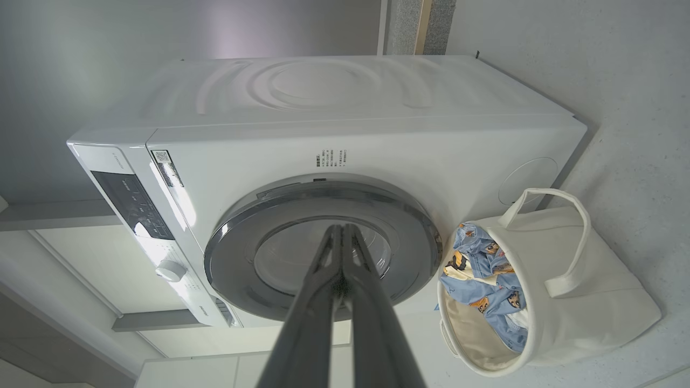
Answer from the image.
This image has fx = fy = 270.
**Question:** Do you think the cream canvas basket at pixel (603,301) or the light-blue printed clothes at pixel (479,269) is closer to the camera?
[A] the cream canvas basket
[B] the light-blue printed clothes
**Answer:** A

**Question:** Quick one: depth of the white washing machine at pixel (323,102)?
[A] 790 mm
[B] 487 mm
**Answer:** B

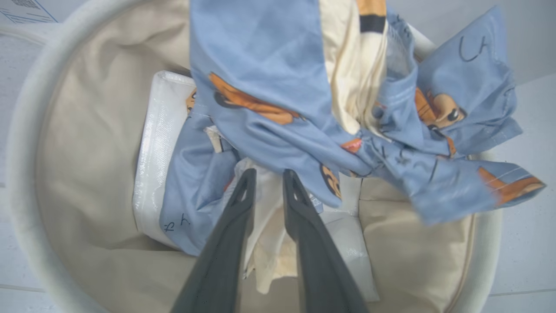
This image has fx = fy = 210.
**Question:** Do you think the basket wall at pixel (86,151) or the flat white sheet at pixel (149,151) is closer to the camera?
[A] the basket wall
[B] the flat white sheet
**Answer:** A

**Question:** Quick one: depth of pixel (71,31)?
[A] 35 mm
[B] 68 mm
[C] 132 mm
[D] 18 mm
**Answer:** C

